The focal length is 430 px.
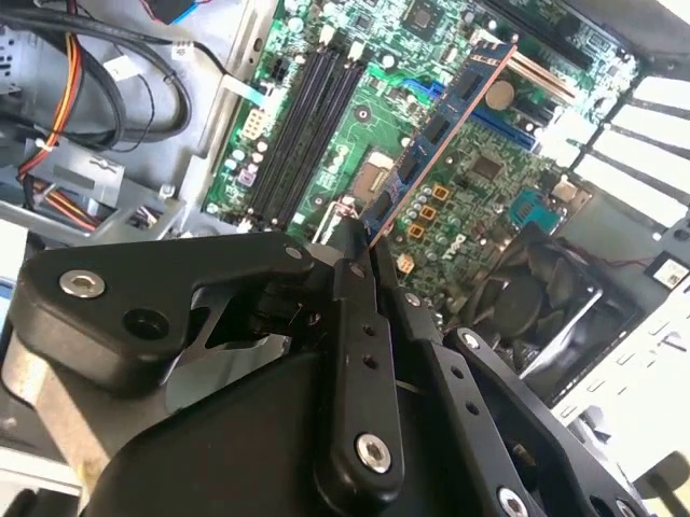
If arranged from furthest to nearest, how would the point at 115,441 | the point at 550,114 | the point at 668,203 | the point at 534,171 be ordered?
the point at 534,171
the point at 550,114
the point at 668,203
the point at 115,441

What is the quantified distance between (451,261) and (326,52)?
0.20m

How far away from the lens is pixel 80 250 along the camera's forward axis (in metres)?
0.07

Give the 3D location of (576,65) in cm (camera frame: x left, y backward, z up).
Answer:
(-16.1, -29.3, 13.4)

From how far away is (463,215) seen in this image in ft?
1.15

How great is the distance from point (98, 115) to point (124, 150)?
0.095ft

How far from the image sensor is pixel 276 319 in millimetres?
110

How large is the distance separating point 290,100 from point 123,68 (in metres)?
0.12

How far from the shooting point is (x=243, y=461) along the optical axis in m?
0.06

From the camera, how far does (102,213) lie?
342 mm

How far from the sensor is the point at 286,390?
7.6 centimetres

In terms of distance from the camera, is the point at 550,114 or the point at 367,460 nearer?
the point at 367,460

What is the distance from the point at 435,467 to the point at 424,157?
0.339ft

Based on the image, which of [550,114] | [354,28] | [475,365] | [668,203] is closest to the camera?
[475,365]

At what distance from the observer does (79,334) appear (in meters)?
0.06

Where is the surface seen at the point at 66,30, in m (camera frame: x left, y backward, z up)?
(0.169, -0.257, 0.138)

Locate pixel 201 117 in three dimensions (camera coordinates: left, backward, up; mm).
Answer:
(109, -322, 106)

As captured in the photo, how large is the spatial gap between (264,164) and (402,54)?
125 millimetres

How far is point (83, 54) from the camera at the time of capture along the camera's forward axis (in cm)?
26.5

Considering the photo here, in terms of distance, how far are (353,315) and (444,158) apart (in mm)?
261

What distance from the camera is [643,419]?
49.6cm

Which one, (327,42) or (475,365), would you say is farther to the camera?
(327,42)
